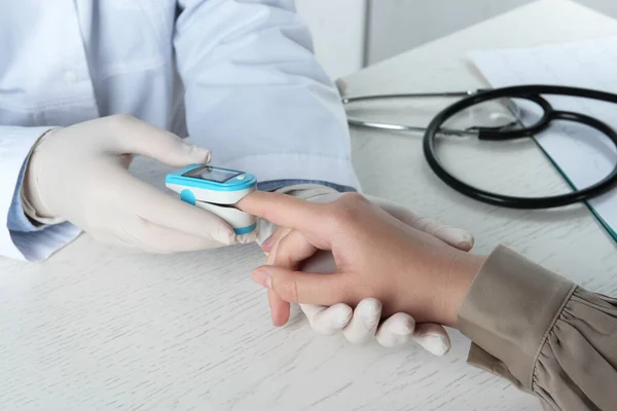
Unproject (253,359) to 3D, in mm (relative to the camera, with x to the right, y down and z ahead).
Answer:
(-41, 114, 453)

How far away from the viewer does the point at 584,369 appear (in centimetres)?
38

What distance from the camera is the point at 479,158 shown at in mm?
690

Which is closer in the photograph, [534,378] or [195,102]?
[534,378]

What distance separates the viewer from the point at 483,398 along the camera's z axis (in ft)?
1.38

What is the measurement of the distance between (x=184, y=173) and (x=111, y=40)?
32 cm

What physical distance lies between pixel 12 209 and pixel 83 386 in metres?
0.22

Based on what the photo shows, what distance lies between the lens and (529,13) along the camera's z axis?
107cm

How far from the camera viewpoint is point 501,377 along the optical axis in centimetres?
43

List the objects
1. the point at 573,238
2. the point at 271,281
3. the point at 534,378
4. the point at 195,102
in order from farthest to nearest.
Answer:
1. the point at 195,102
2. the point at 573,238
3. the point at 271,281
4. the point at 534,378

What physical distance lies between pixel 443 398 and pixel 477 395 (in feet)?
0.08

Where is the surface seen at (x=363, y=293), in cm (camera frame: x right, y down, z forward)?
(4, 7, 46)

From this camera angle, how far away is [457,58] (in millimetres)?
925

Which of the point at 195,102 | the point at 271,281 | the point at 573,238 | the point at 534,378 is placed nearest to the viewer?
the point at 534,378

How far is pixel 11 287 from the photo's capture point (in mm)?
537

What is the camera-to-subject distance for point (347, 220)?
1.53 feet

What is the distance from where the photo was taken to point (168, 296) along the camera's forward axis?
515 millimetres

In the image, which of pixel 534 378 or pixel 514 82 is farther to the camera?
pixel 514 82

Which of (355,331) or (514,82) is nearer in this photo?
(355,331)

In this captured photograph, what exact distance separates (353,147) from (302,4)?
3.79 ft

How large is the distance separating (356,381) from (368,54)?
1.78m

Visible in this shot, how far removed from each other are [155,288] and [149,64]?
14.6 inches

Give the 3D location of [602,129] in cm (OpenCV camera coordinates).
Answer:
(33, -9, 70)
